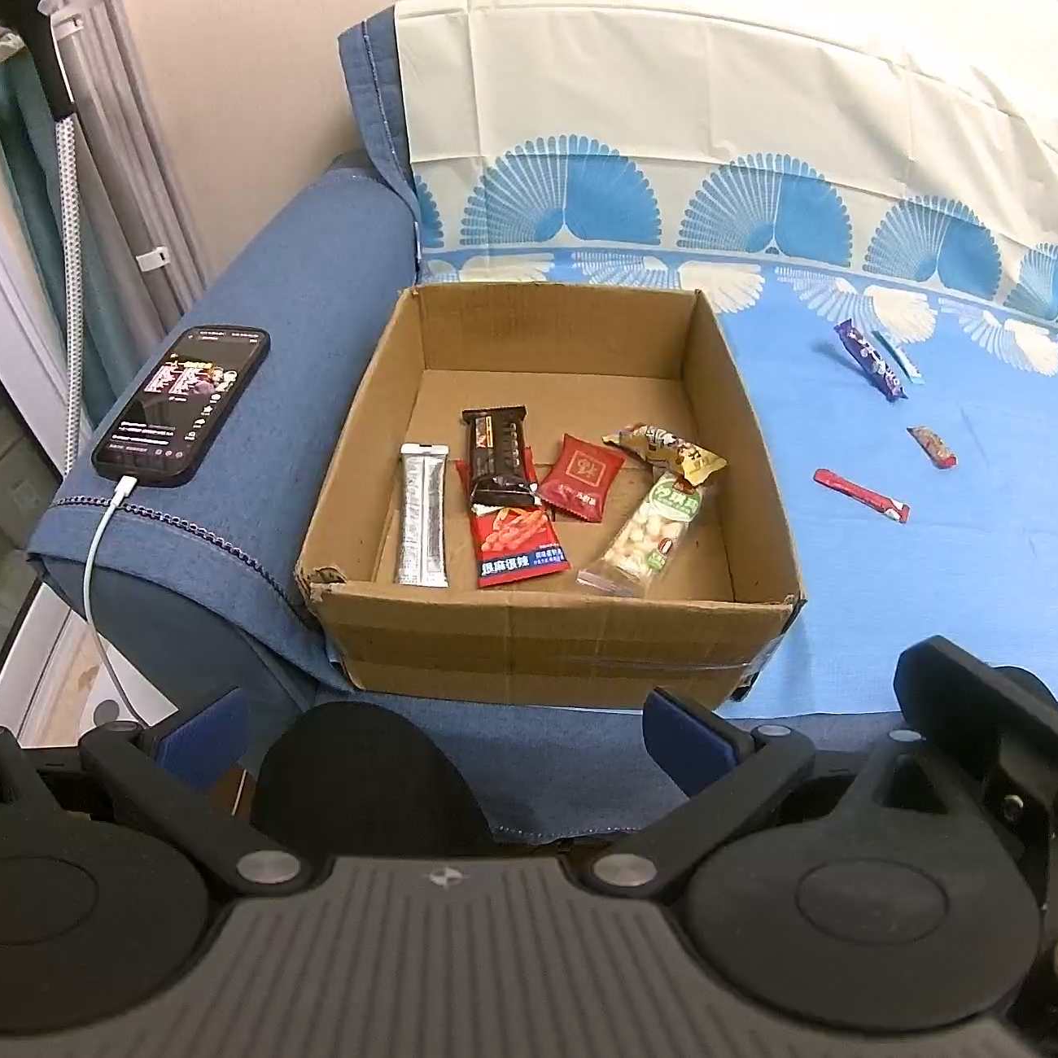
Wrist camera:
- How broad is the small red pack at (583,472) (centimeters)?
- about 5 centimeters
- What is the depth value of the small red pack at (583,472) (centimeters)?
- about 48 centimeters
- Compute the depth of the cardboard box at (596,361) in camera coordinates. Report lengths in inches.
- about 23 inches
